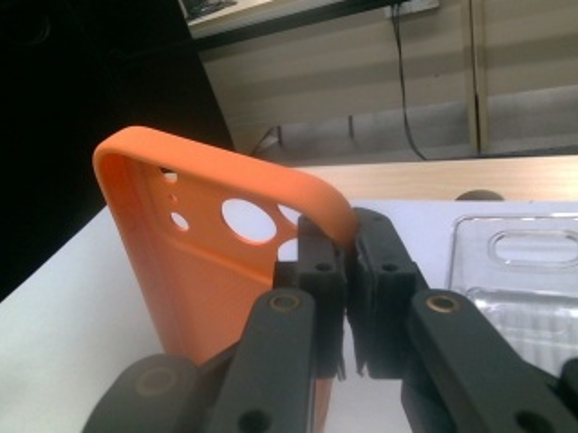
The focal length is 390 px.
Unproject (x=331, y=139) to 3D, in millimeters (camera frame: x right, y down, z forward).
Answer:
(222, -396, 2022)

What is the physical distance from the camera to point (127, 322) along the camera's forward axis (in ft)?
1.333

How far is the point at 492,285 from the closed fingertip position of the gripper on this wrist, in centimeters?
23.3

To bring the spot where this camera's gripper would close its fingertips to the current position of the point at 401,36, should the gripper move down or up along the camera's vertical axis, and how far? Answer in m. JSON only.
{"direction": "up", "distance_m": 0.615}

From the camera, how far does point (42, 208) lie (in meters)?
1.282

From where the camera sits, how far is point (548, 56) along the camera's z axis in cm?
120.2

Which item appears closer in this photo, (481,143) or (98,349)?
(98,349)

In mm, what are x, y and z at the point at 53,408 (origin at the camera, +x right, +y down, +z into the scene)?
(-207, 169, 350)

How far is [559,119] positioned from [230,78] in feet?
4.329

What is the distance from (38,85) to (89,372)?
4.106 ft

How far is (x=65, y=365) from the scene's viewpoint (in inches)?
15.24

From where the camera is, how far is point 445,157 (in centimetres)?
155.5

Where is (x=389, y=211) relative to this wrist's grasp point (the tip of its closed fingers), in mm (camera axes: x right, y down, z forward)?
(91, -13, 291)

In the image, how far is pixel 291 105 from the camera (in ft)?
5.390

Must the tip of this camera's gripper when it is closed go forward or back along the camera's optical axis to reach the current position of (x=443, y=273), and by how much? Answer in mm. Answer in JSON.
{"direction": "forward", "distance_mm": 210}

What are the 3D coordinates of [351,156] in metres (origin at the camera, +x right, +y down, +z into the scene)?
(0.296, -0.285, 1.841)

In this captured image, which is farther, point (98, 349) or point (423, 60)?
point (423, 60)

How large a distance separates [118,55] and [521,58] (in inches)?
53.02

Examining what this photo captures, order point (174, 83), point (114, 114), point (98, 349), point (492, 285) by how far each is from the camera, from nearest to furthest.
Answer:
point (492, 285), point (98, 349), point (174, 83), point (114, 114)

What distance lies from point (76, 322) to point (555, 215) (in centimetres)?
45.9

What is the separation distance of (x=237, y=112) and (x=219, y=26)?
0.561 meters

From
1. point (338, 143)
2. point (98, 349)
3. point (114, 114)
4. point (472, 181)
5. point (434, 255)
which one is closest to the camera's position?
point (434, 255)

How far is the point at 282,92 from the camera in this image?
5.315 feet

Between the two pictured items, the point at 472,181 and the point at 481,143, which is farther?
the point at 481,143

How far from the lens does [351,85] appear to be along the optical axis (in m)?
1.486

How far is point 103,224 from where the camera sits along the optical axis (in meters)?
0.592

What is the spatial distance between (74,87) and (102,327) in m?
1.257
